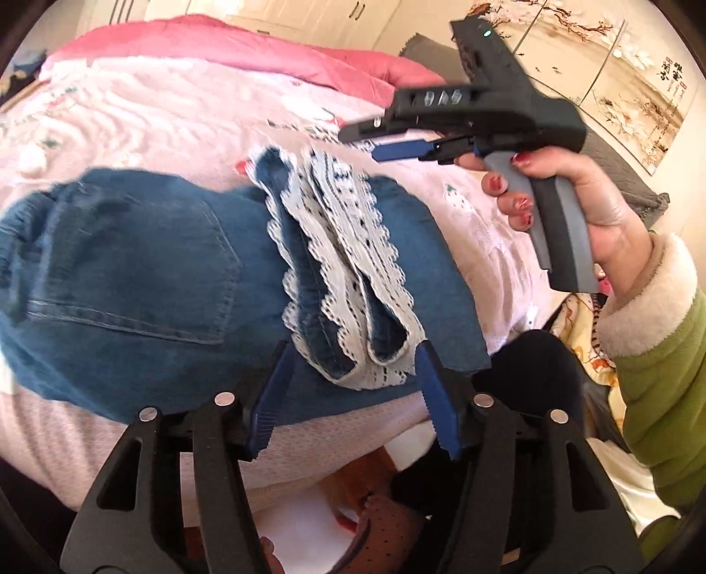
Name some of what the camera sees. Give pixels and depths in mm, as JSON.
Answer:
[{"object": "patch pocket", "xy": [127, 269], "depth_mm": 100}]

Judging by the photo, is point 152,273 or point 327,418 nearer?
point 152,273

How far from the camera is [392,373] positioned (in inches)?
6.25

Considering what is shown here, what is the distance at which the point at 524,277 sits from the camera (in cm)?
37.1

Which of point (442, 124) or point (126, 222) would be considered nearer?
point (126, 222)

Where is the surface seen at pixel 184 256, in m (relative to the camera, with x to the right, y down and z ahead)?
(-0.094, -0.014, 0.131)

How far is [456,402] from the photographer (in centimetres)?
7.5

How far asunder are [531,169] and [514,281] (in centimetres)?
24.4

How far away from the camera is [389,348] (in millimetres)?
156

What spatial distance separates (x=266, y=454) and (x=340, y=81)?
0.877 metres

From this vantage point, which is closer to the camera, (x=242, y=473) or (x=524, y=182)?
(x=242, y=473)

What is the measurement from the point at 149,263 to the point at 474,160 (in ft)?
0.771

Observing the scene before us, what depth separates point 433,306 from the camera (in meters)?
0.199

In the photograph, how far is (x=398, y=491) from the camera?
1.040ft

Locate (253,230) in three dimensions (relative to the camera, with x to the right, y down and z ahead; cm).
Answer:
(-6.4, -3.3, 16.6)

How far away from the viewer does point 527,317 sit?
0.354 meters

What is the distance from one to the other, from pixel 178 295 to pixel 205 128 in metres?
0.267

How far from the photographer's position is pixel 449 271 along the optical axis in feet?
0.729
